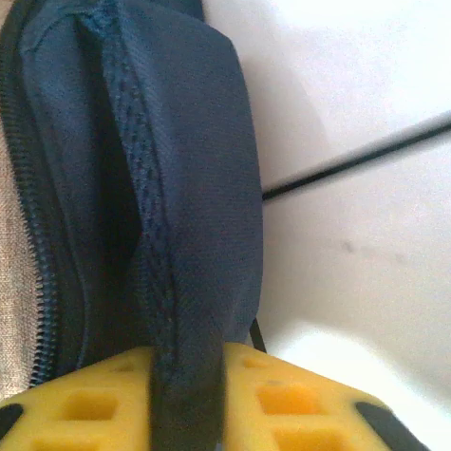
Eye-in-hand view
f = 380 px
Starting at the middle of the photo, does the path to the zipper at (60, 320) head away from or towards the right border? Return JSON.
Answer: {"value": "away from"}
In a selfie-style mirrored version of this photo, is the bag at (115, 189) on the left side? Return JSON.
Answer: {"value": "no"}
